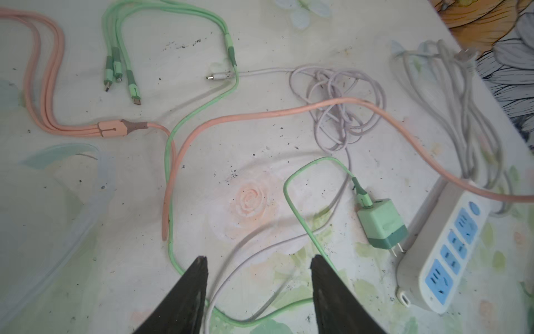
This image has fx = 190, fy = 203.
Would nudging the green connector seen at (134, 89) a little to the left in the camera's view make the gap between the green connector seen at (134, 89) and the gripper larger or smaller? larger
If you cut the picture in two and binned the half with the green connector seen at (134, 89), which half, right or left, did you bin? left
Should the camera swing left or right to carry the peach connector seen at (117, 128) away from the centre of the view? right
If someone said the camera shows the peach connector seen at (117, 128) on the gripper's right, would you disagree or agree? disagree
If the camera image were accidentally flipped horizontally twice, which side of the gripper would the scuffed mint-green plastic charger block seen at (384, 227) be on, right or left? right
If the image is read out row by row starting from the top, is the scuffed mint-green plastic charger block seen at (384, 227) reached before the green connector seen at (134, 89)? no
